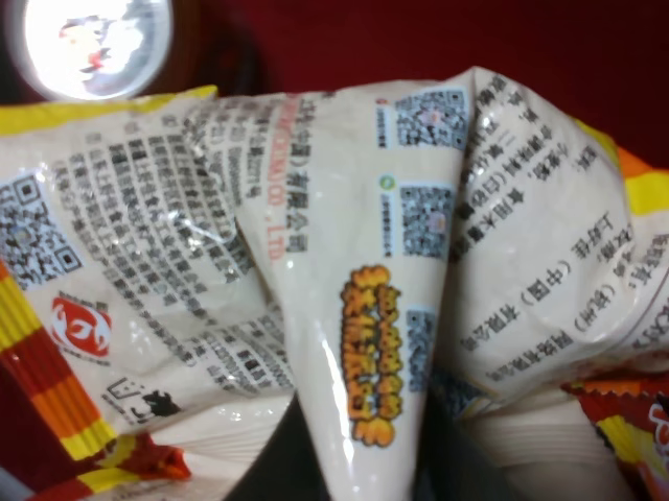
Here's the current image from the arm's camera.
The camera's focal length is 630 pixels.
The estimated distance from the packet seen at (315, 262) to the spot at (516, 318) is 32 mm.
Between the spot at (556, 47) and the packet seen at (315, 262), the one more in the foreground is the packet seen at (315, 262).
From the lens, the spot at (73, 445) is about 109 mm away.
Measured from the camera, the spot at (353, 437) is 76 mm away.
In this photo, of the spot at (207, 184) and the spot at (511, 420), the more distant one is the spot at (511, 420).
